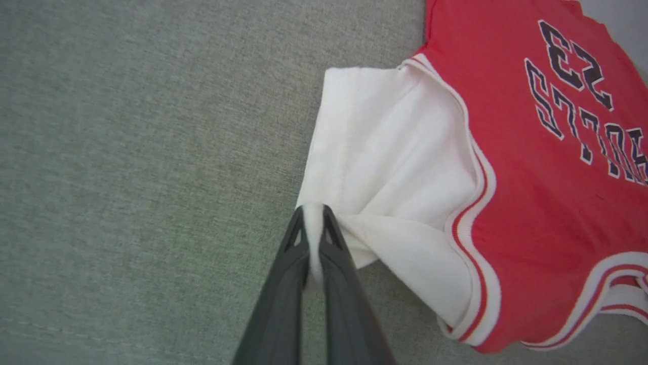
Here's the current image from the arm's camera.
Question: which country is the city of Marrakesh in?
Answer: Marrakesh is in Morocco.

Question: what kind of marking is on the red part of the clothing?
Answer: It has dark lettering and numbers with a light outline.

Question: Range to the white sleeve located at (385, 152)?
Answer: 13 centimetres

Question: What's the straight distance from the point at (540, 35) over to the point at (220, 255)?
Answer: 29 centimetres

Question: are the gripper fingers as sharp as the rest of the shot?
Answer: No, the fingers look blurry, especially toward the bottom edge, while the cloth is clearer.

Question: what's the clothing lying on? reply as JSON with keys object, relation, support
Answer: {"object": "clothing", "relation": "on", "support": "grey-green surface"}

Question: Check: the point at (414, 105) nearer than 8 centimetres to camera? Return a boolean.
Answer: false

